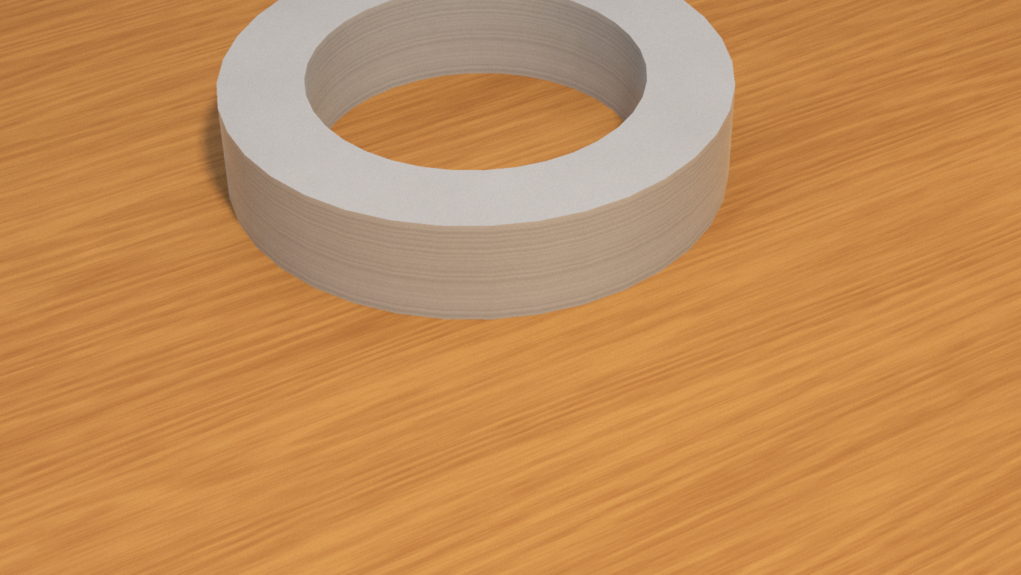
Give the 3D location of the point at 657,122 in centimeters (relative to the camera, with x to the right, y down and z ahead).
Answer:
(3.1, -3.5, 40.2)

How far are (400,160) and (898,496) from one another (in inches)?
5.78

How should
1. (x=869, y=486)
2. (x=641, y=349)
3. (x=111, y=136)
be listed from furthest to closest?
(x=111, y=136), (x=641, y=349), (x=869, y=486)

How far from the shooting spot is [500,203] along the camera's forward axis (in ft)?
1.245

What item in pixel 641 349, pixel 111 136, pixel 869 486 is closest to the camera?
pixel 869 486

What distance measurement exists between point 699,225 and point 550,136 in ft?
0.169

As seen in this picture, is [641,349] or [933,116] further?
[933,116]

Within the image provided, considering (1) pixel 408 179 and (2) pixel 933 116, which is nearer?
(1) pixel 408 179

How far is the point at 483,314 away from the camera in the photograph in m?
0.388

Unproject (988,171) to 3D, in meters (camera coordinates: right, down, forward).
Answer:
(0.108, -0.026, 0.427)

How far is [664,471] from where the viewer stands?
353mm

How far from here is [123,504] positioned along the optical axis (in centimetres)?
34.8

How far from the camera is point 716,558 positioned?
0.335m

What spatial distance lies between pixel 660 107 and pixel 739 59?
0.221 feet

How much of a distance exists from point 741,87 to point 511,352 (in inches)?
4.42

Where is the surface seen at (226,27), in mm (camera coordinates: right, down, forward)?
(-73, -66, 481)

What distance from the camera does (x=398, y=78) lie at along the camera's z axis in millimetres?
457

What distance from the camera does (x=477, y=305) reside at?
38.6cm

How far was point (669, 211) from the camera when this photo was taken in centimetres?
39.3

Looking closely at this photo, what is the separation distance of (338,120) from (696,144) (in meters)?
0.096

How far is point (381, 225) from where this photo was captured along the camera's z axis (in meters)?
0.377

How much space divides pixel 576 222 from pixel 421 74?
0.319 feet

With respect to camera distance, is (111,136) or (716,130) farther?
(111,136)
